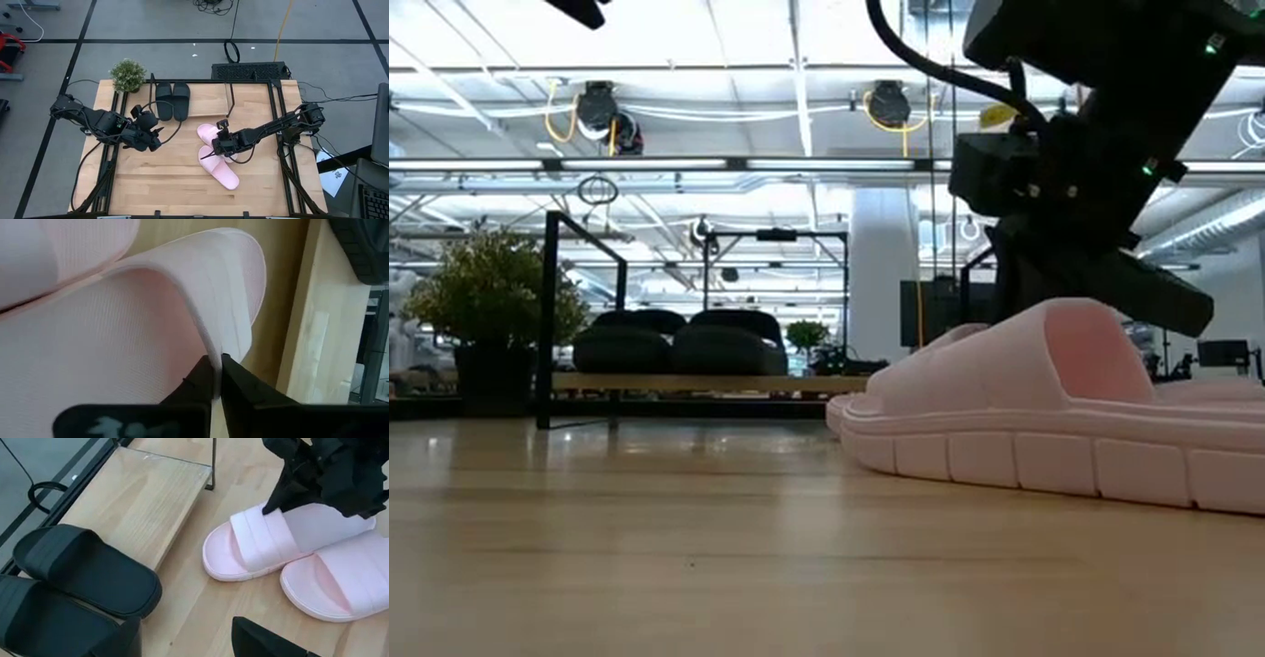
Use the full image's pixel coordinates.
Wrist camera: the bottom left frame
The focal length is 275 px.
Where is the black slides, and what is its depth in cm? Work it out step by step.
Location: (61, 588)
Edge pixels: (75, 597), (103, 541)
Span in the image = sqrt((103 - 75)**2 + (597 - 541)**2) = 63 px
Physical span ~ 8.7 cm
Distance from the camera = focal length * physical span / span in the image = 275 * 8.7 / 63 = 38.0 cm
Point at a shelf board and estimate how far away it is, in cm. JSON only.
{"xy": [134, 499], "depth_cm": 45.7}
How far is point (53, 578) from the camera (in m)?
0.34
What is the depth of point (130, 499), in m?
0.46
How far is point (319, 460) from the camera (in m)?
0.29
